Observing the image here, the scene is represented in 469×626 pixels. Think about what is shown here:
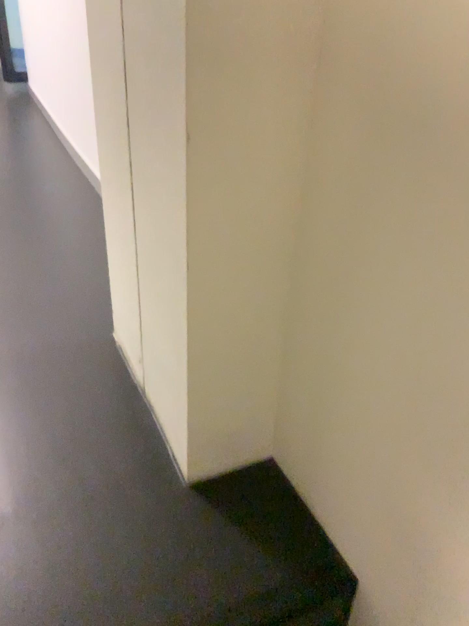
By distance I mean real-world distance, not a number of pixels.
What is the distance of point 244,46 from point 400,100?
0.69 ft

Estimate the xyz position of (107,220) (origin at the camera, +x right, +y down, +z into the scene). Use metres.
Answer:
(-0.29, -0.19, 1.19)

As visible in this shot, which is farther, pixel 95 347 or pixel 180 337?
pixel 95 347

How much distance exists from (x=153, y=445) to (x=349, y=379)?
1.64ft

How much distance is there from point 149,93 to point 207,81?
0.54 feet

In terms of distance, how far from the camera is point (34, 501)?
97cm

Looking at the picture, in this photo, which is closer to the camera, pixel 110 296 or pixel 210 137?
pixel 210 137

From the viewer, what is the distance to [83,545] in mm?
898

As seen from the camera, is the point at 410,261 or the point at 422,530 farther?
the point at 422,530

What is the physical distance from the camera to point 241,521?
956 millimetres

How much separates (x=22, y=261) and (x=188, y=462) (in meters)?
1.20

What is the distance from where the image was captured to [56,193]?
2475 mm

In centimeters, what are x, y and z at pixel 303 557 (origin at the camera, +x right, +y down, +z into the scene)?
(12, 43, 90)

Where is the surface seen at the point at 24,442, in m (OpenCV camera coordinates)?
(-0.43, 0.28, 1.09)

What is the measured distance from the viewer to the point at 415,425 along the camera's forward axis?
657 millimetres

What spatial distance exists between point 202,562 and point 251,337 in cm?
39

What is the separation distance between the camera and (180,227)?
765 mm

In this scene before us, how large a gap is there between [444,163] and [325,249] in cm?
25

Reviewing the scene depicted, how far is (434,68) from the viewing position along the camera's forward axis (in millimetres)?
533

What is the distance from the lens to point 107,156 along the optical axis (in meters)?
1.03

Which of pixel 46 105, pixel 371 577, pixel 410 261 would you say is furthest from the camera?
pixel 46 105

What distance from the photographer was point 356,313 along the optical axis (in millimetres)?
729

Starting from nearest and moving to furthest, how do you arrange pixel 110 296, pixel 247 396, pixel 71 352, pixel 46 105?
pixel 247 396
pixel 71 352
pixel 110 296
pixel 46 105
